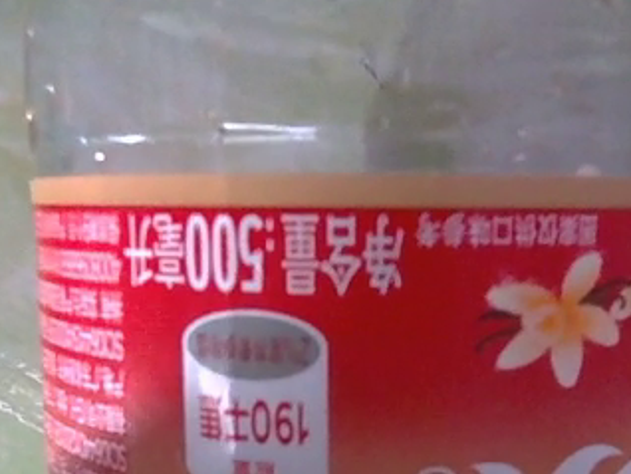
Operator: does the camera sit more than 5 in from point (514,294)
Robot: Nope
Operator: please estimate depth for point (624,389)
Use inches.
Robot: ~2.7 in
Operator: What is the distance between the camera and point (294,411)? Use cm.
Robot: ~6.5 cm
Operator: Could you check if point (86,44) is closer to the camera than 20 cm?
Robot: Yep
